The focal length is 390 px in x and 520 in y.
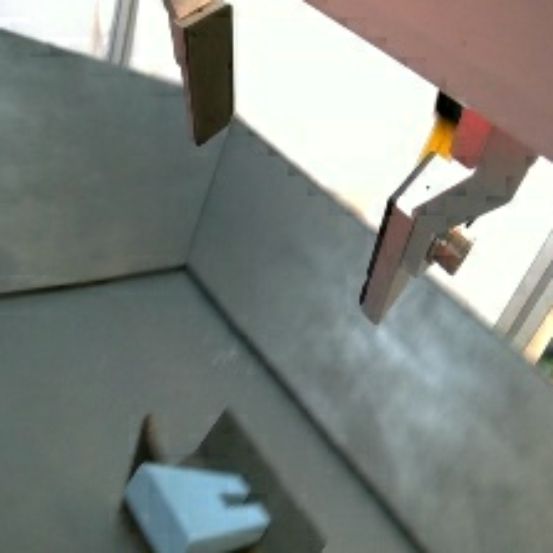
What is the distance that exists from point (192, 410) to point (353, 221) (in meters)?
0.29

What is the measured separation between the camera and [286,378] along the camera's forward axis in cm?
46.9

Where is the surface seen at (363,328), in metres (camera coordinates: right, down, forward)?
(0.106, 0.048, 0.481)

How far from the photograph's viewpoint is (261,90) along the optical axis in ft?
2.46

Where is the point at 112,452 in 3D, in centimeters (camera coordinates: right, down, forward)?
(-13.6, 11.0, 31.5)

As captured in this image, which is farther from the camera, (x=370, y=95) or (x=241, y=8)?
(x=241, y=8)

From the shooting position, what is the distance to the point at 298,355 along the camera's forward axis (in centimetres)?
47.8

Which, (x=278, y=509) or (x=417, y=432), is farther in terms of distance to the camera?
(x=417, y=432)

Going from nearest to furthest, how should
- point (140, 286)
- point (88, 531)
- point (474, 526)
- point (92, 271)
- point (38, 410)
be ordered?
point (88, 531)
point (38, 410)
point (474, 526)
point (92, 271)
point (140, 286)

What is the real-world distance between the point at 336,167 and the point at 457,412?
35.2 centimetres

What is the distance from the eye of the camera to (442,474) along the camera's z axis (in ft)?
1.34

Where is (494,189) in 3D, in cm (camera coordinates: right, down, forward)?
(5.1, -1.5, 9.3)

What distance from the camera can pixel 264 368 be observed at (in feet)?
1.59

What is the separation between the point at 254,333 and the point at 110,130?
0.26 m

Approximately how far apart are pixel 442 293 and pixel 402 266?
408 millimetres

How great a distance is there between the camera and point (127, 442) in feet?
1.08

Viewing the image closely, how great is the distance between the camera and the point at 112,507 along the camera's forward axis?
28.6cm

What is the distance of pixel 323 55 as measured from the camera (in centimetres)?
67.4

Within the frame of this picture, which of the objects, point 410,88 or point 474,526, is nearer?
point 474,526

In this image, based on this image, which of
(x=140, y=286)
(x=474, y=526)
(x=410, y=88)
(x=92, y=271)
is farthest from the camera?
(x=410, y=88)

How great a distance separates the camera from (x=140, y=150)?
0.50m

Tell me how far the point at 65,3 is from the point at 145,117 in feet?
1.87

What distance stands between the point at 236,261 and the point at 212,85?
16.05 inches
